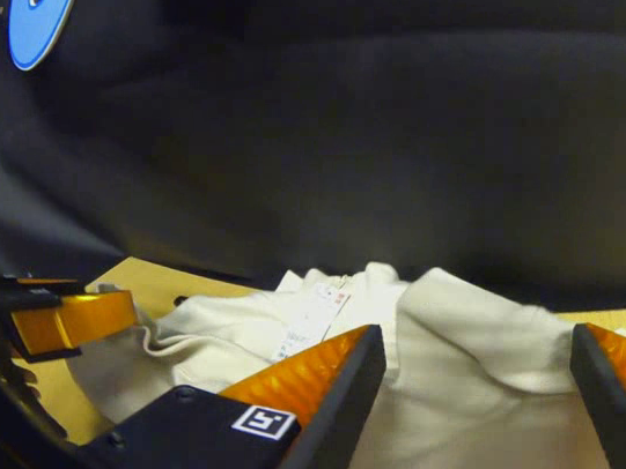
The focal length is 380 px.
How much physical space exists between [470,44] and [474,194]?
0.098 m

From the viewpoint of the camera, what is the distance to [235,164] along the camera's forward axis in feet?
0.855

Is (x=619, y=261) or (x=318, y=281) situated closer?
(x=619, y=261)

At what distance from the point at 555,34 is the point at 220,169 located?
0.240 meters

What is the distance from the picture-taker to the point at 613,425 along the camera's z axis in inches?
2.63

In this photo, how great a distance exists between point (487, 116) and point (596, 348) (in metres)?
0.130

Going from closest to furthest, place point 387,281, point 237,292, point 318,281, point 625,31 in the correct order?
point 625,31 < point 387,281 < point 318,281 < point 237,292

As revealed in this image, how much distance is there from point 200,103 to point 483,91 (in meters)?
0.180

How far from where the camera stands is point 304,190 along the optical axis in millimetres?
249

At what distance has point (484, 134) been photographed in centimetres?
16.1

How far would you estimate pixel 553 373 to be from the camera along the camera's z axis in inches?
5.49

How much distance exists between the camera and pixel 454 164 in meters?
0.183

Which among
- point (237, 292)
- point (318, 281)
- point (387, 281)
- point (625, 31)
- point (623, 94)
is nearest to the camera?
point (625, 31)

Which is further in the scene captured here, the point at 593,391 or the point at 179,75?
the point at 179,75

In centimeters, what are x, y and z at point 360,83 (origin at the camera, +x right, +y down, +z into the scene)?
(2.0, -8.4, 17.0)

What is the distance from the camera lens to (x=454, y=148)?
0.175m

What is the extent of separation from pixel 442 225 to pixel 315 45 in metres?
0.145

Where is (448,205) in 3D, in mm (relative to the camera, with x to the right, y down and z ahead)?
(80, -19, 207)

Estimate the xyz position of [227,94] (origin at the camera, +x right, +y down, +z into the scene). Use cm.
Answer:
(-6.0, -9.2, 21.3)

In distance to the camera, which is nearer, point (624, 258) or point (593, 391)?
point (593, 391)

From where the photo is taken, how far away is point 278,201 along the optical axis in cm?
27.2

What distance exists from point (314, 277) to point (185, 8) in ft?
0.831

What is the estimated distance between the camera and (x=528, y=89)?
132 mm
